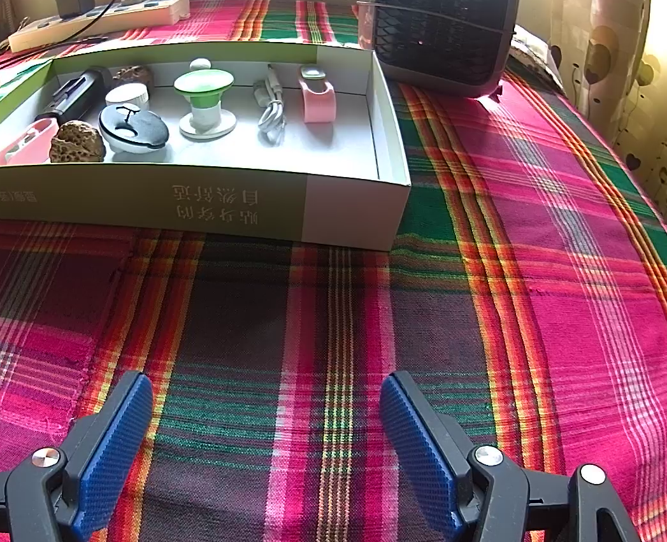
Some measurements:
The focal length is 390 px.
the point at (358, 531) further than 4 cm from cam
Yes
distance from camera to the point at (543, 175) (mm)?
About 228 mm
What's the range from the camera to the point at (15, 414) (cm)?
About 9.6 cm
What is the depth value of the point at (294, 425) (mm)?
About 114 mm
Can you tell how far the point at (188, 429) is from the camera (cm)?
About 10.8 cm
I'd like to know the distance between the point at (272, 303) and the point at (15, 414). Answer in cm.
About 10.4 cm
